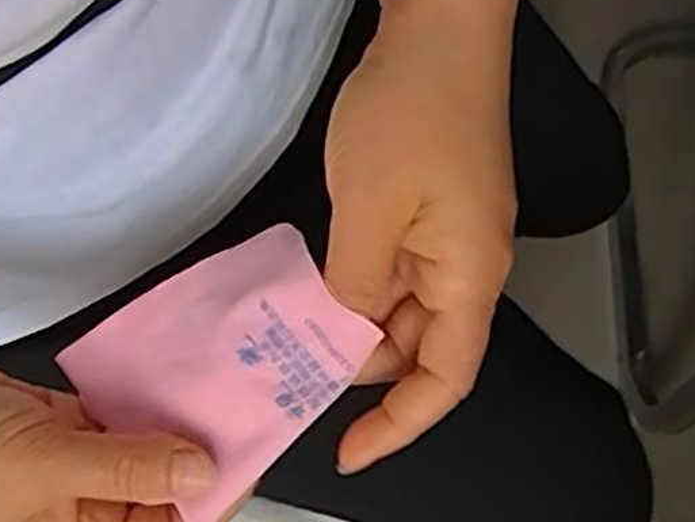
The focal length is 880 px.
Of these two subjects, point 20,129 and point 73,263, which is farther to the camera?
point 73,263

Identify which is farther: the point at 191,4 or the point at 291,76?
the point at 291,76

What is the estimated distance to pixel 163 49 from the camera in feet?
1.046

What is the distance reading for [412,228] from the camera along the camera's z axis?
0.260 metres

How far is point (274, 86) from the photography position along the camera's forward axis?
355 millimetres

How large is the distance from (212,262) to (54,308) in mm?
114

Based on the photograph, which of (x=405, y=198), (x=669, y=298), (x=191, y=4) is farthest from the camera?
(x=669, y=298)

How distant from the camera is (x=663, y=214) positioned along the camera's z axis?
1057 mm

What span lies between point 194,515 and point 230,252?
87 mm

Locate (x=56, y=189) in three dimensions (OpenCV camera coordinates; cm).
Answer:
(-10.9, -2.7, 32.6)

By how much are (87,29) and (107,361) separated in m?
0.112

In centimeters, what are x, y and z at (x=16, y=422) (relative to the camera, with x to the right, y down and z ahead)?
(-9.8, 4.8, 25.9)

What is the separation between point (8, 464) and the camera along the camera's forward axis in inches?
9.89

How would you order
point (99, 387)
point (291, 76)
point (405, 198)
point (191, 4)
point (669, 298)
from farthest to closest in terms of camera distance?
point (669, 298) → point (291, 76) → point (191, 4) → point (99, 387) → point (405, 198)

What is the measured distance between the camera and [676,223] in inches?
41.20

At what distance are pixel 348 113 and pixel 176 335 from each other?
94mm

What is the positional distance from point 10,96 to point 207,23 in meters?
0.078

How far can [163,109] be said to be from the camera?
328 millimetres

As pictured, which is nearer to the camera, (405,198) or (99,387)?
(405,198)

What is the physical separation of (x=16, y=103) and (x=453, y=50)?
5.94 inches

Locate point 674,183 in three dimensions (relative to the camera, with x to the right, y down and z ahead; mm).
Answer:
(387, -92, 1062)

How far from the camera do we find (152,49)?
12.44 inches

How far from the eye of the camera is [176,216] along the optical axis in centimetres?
35.8
